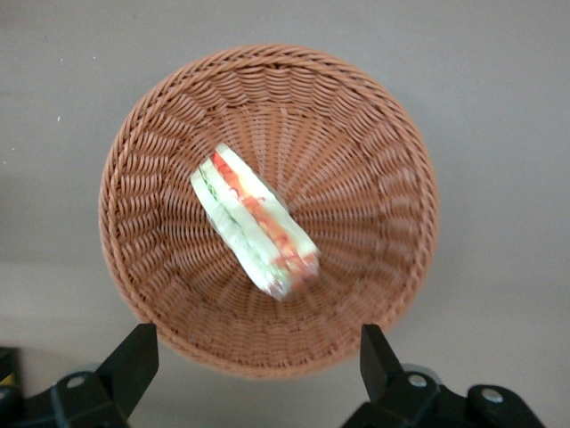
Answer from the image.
Along the camera's viewing axis, the spot at pixel [82, 209] is 351 mm out.
Along the camera's viewing axis, the spot at pixel [550, 88] is 329 mm out.
Along the camera's viewing axis, the spot at pixel [210, 160] is 309 mm out.
